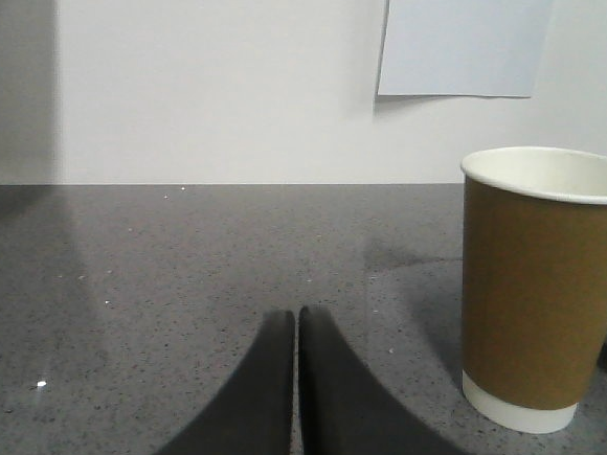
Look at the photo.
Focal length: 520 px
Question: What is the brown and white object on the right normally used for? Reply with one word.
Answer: Drinking

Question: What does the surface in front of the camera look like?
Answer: Dark grey and speckled

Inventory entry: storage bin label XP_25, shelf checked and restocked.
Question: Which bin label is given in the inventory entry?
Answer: The bin label is XP_25.

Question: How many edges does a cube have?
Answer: Twelve edges

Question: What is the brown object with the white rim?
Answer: It is a paper cup.

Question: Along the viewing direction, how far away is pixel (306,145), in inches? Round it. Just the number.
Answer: 26

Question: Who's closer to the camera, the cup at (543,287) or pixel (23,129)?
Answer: cup at (543,287)

